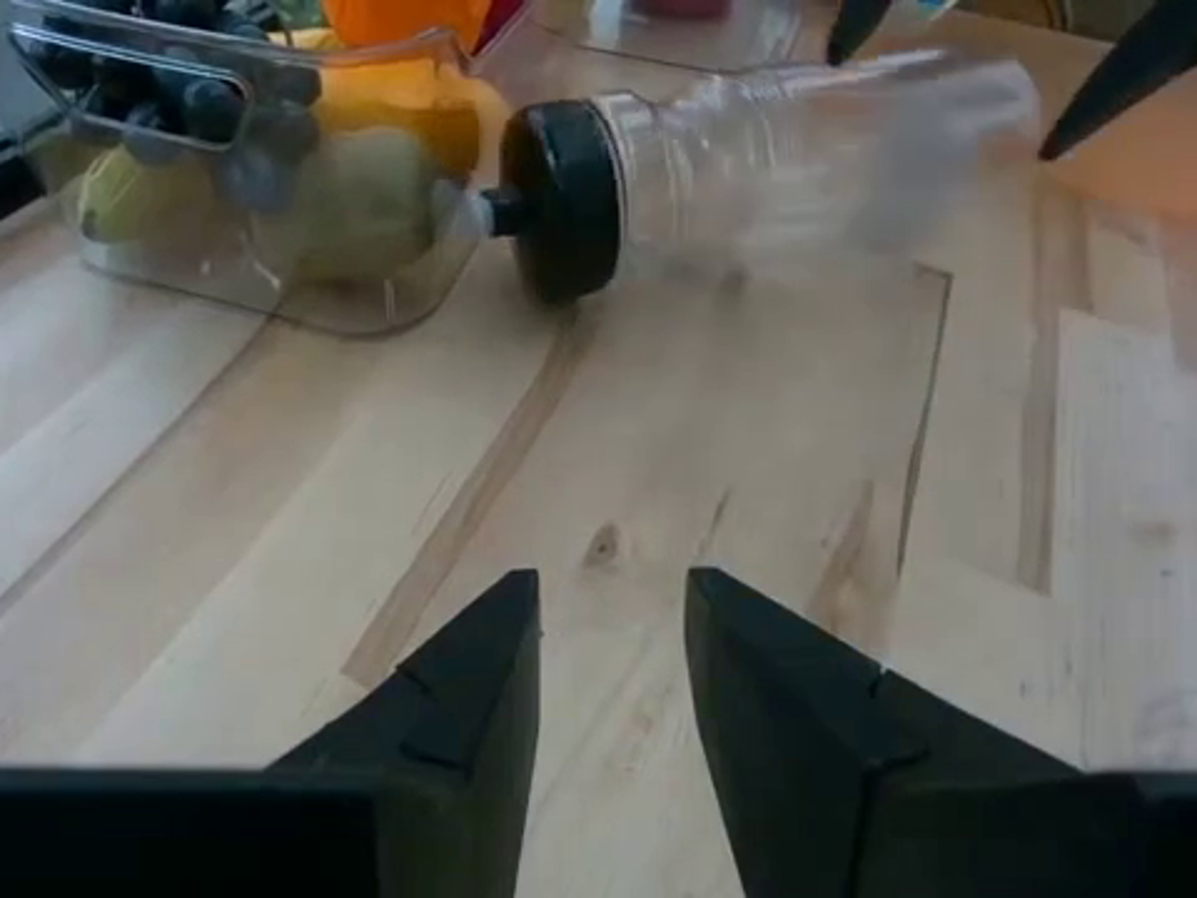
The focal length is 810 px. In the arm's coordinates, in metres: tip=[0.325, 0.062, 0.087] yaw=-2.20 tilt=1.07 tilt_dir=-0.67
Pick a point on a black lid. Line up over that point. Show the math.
Black lid: at (552, 200)
Where the gripper would land: (559, 830)
Offset right in the image ≈ -0.005 m
Offset up in the image ≈ 0.178 m
Image right, in the arm's axes = (cos(yaw), sin(yaw)) = (cos(-2.20), sin(-2.20)) = (-0.589, -0.808)
Image up, in the arm's axes = (-sin(yaw), cos(yaw)) = (0.808, -0.589)
Move = offset right × image right + offset up × image up = -0.005 × (-0.589, -0.808) + 0.178 × (0.808, -0.589) = (0.147, -0.101) m
New position = tip + move = (0.325, 0.062) + (0.147, -0.101) = (0.472, -0.039) m
Distance to move = √(0.147² + (-0.101)²) = 0.178 m
Lined up before moving (within 0.02 m)? 0.178 ≥ 0.02, so no
